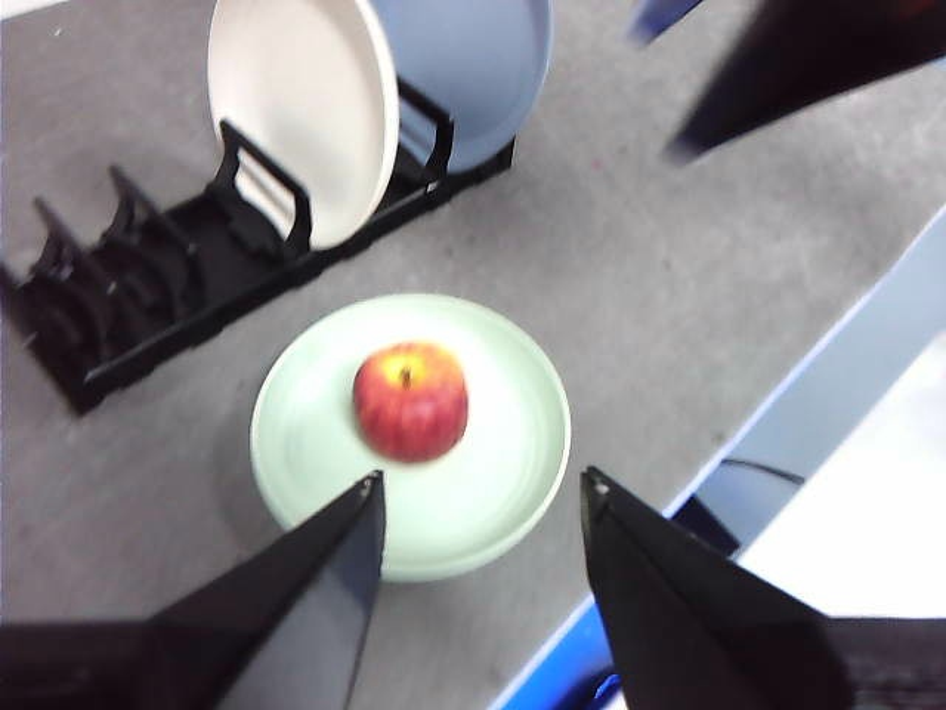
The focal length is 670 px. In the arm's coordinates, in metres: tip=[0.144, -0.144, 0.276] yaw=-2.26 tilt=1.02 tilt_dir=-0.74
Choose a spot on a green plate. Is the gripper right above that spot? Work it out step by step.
Green plate: pixel (510, 460)
Spot straight below the gripper: below the image
Error right in the image: about 0.038 m
Error up in the image: about 0.152 m
Image right, in the arm's axes = (cos(yaw), sin(yaw)) = (cos(-2.26), sin(-2.26)) = (-0.636, -0.772)
Image up, in the arm's axes = (-sin(yaw), cos(yaw)) = (0.772, -0.636)
Move = error right * image right + error up * image up = 0.038 * (-0.636, -0.772) + 0.152 * (0.772, -0.636) = (0.093, -0.126) m
New position = tip + move = (0.144, -0.144) + (0.093, -0.126) = (0.237, -0.270) m
Length of the move = sqrt(0.093^2 + (-0.126)^2) = 0.157 m
Lined up (within 0.02 m)? 0.157 >= 0.02, so no
